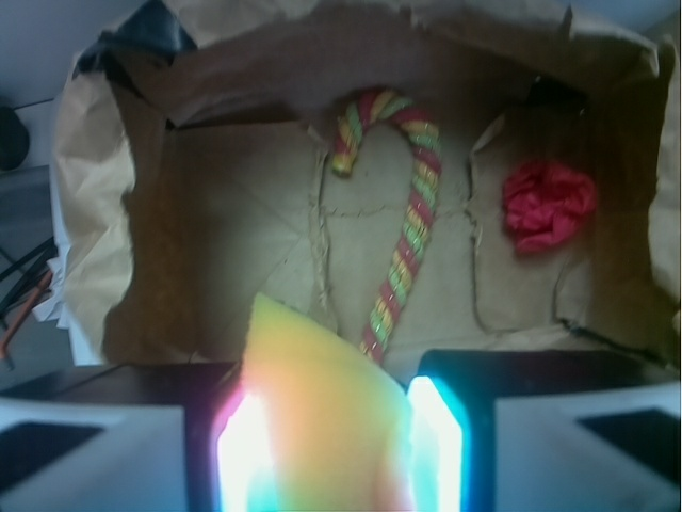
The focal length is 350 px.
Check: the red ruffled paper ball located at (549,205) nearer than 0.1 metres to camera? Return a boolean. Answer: false
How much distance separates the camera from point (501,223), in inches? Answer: 9.4 inches
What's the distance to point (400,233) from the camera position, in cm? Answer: 23.9 centimetres
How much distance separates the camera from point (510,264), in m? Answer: 0.236 metres
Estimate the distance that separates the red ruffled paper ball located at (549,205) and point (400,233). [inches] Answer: 3.6 inches
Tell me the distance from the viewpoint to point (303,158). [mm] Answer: 242 millimetres
